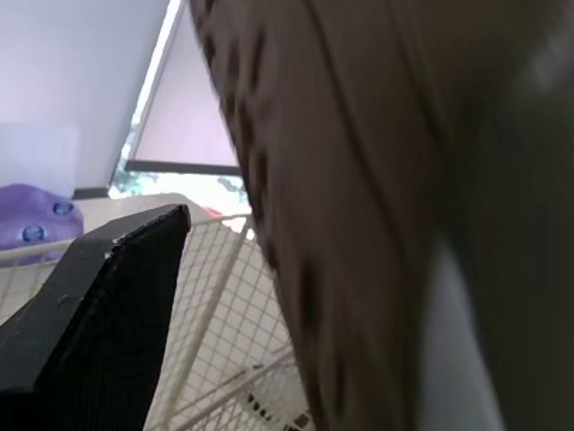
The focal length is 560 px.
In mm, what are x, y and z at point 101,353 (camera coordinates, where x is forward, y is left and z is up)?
(72, 23, -17)

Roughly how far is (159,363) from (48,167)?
641 mm

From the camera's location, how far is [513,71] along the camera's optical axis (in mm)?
59

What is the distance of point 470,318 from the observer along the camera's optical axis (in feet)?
0.216

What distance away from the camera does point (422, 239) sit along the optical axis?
0.068m

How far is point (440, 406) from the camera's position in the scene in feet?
0.208

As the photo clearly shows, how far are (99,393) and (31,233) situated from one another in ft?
2.065

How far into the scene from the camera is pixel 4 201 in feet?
2.067

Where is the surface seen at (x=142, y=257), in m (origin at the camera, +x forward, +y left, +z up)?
(0.084, 0.021, -0.006)

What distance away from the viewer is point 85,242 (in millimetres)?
81

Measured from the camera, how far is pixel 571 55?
5.9 centimetres

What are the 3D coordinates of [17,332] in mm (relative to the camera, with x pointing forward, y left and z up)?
(67, 31, -13)

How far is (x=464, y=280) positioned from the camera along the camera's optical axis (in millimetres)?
64

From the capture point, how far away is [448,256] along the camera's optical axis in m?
0.063

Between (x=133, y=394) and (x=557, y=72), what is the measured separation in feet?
0.228
